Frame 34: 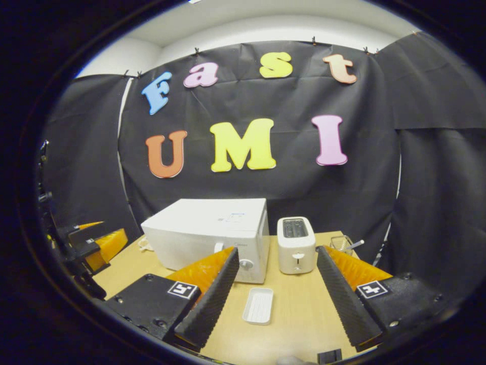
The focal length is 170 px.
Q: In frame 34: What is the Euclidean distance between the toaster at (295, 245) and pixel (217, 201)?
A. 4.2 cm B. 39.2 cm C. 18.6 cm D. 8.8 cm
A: B.
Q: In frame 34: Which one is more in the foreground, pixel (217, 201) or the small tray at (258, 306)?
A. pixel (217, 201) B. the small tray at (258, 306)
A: B.
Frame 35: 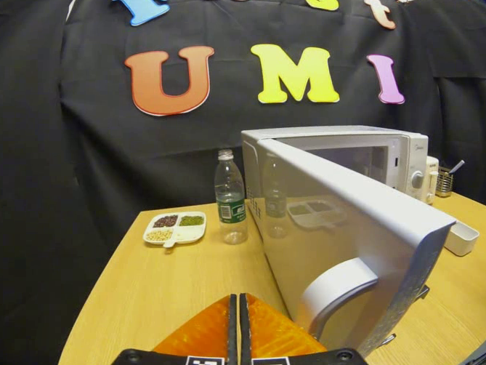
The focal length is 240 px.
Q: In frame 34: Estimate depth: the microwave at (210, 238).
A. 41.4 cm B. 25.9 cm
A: A.
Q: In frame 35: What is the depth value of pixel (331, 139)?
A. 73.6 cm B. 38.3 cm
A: B.
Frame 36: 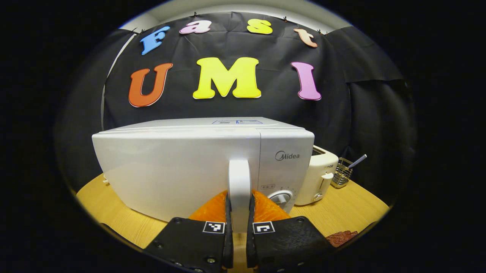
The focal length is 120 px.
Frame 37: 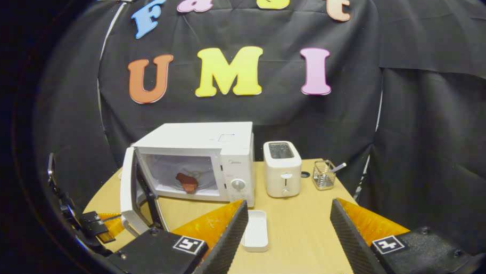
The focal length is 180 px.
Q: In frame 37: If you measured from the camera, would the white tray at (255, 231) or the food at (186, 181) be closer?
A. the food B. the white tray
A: B.
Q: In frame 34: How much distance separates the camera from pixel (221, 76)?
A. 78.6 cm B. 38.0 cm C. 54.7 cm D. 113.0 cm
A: A.
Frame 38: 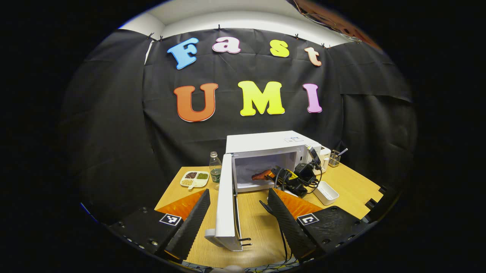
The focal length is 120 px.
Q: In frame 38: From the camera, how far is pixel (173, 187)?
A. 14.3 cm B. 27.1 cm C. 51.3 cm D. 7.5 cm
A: C.
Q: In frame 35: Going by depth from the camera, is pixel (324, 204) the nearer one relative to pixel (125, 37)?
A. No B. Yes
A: B.
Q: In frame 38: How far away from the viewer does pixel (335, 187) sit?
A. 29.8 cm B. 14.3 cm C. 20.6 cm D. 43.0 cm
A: D.
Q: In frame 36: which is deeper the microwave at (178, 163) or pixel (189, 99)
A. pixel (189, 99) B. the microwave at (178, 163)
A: A.
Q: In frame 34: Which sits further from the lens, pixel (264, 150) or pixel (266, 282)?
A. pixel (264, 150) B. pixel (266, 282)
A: A.
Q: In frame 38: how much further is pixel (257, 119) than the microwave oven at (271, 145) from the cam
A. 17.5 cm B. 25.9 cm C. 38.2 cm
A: C.
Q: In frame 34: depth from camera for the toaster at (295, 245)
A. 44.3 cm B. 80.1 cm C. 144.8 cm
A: A.
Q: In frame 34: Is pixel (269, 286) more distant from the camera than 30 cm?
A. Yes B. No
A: A.
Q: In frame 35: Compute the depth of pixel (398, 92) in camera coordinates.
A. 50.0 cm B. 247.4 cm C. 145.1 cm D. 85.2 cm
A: D.
